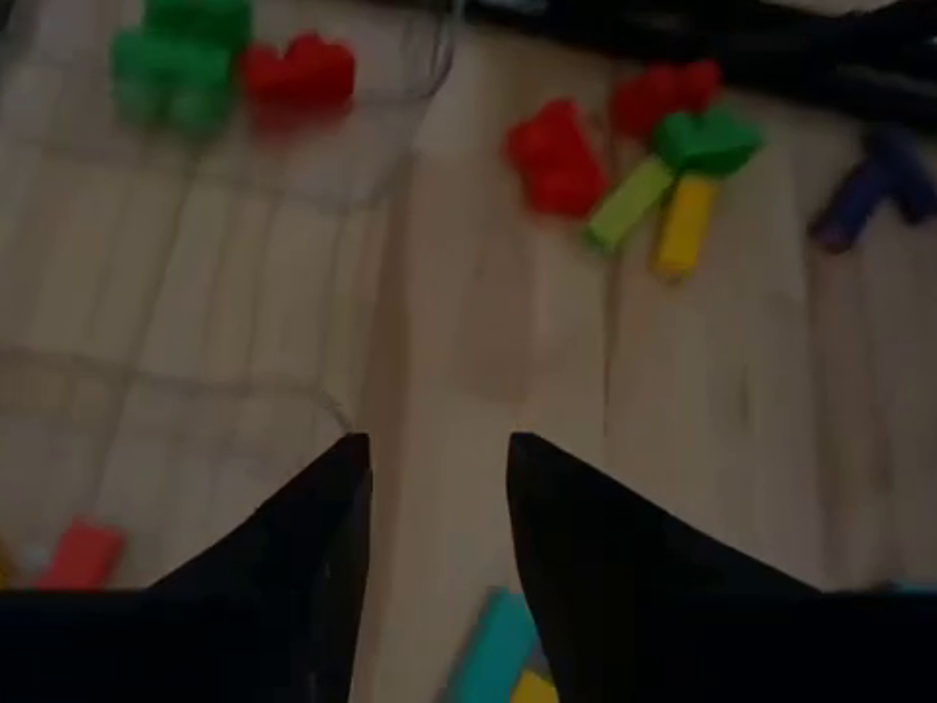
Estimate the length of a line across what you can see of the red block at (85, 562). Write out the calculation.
Real span ≈ 2.6 cm
Endpoints: (57, 548), (109, 575)
Span in the image = √((109 - 57)² + (575 - 548)²) = 59 px
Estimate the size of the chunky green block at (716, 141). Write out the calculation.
Real span ≈ 6.6 cm
Endpoints: (654, 141), (762, 141)
Span in the image = 762 - 654 = 108 px
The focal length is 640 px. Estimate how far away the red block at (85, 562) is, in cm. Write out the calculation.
Distance from the camera = focal length × real span / span in the image = 640 × 2.6 / 59 = 28.2 cm
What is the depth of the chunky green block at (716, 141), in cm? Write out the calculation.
Distance from the camera = focal length × real span / span in the image = 640 × 6.6 / 108 = 39.1 cm
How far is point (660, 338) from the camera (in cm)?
37.8
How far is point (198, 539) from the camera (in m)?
0.302
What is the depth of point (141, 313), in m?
0.334
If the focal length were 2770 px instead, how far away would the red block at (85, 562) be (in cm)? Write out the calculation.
Distance from the camera = focal length × real span / span in the image = 2770 × 2.6 / 59 = 122.1 cm
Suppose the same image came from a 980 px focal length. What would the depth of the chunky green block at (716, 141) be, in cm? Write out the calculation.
Distance from the camera = focal length × real span / span in the image = 980 × 6.6 / 108 = 59.9 cm
